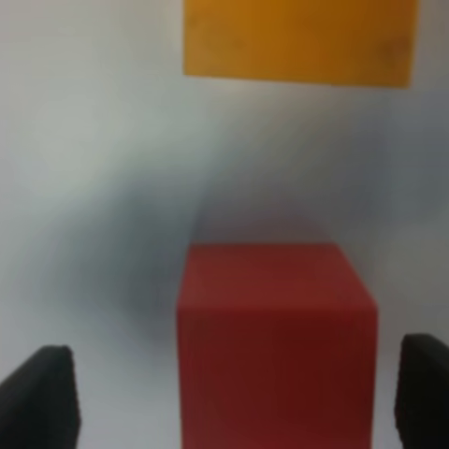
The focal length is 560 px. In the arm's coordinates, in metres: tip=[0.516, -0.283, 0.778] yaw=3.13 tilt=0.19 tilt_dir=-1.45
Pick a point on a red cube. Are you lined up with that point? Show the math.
Red cube: pixel (277, 341)
Spot straight below the gripper: (231, 372)
Gap right in the picture ≈ 0.009 m
Gap up in the picture ≈ 0.013 m
Picture right, in the arm's axes = (cos(yaw), sin(yaw)) = (cos(3.13), sin(3.13)) = (-1.000, 0.012)
Picture up, in the arm's axes = (-sin(yaw), cos(yaw)) = (-0.012, -1.000)
Move = gap right × picture right + gap up × picture up = 0.009 × (-1.000, 0.012) + 0.013 × (-0.012, -1.000) = (-0.009, -0.013) m
Target = tip + move = (0.516, -0.283) + (-0.009, -0.013) = (0.507, -0.296) m
Distance to move = √((-0.009)² + (-0.013)²) = 0.016 m
Lined up (within 0.02 m)? 0.016 < 0.02, so yes
